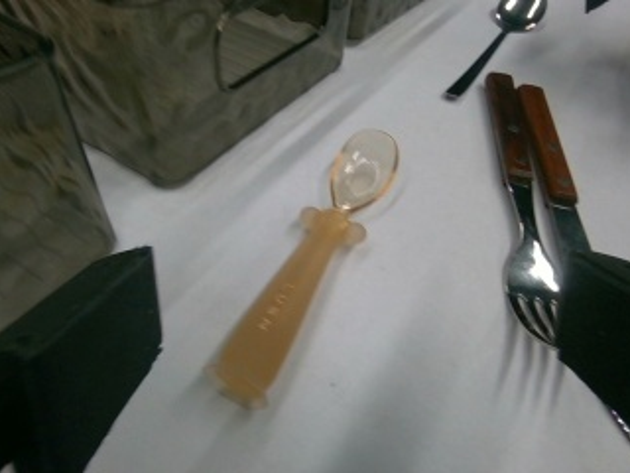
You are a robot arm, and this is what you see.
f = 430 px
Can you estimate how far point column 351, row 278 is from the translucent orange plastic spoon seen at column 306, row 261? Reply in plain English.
The 3D distance between the translucent orange plastic spoon seen at column 306, row 261 and point column 351, row 278 comes to 0.9 inches.
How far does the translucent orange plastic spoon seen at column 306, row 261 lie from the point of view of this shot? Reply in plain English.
The translucent orange plastic spoon seen at column 306, row 261 has a depth from the camera of 5.9 inches.
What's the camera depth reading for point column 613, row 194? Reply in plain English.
Looking through the camera, point column 613, row 194 is about 8.4 inches away.
